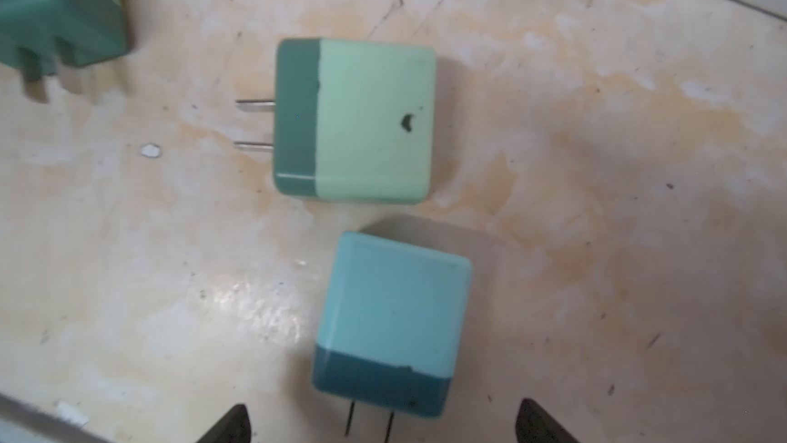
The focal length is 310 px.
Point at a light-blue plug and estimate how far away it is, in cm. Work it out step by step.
Location: (394, 308)
Opposite edges: (373, 404), (410, 244)
Size in pixels = sqrt((410 - 373)**2 + (404 - 244)**2) = 164 px
Physical size ~ 4.5 cm
Depth = focal length * physical size / size in pixels = 310 * 4.5 / 164 = 8.5 cm
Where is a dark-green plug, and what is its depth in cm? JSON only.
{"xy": [32, 15], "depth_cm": 9.1}
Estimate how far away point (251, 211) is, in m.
0.113
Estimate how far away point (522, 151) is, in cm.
10.6
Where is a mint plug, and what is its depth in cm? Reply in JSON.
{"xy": [373, 119], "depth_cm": 8.3}
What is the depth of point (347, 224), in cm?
11.1
